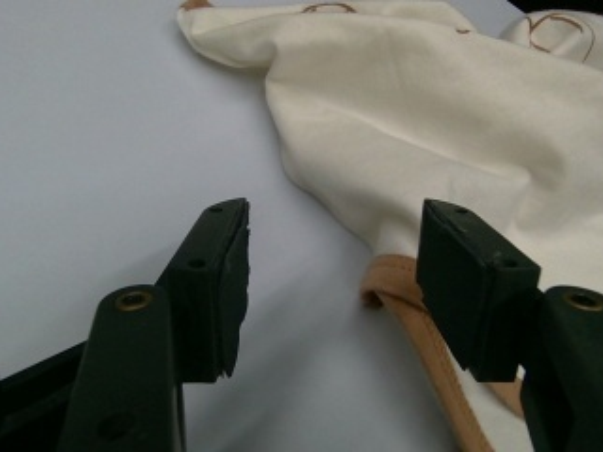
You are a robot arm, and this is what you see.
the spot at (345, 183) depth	14.5 cm
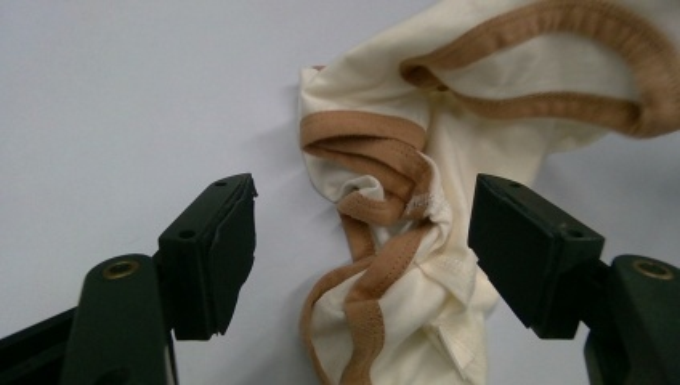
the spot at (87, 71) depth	18.9 cm
